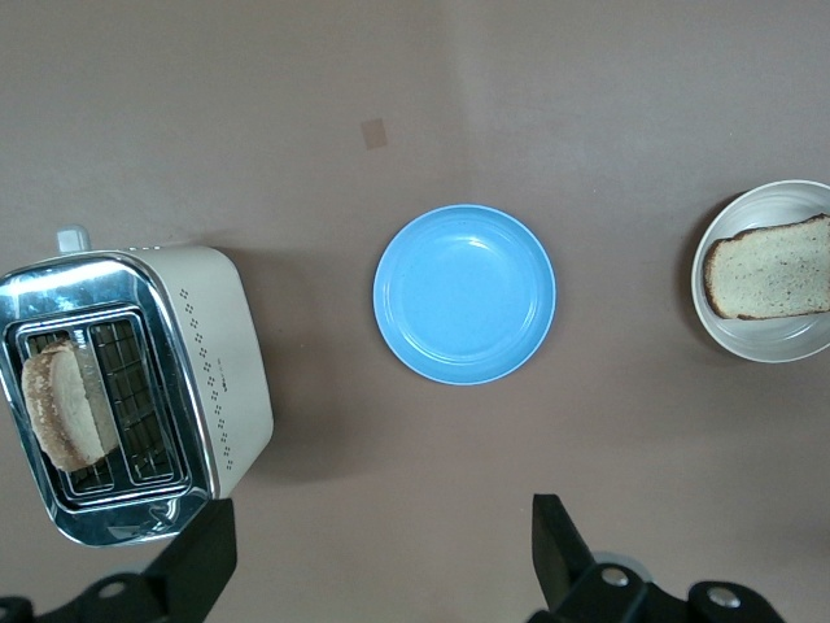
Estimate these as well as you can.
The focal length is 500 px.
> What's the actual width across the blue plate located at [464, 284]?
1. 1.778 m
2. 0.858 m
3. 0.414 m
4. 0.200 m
4
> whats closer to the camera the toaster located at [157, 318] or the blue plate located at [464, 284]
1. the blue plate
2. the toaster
2
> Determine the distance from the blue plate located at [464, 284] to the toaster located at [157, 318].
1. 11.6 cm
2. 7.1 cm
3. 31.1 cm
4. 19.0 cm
3
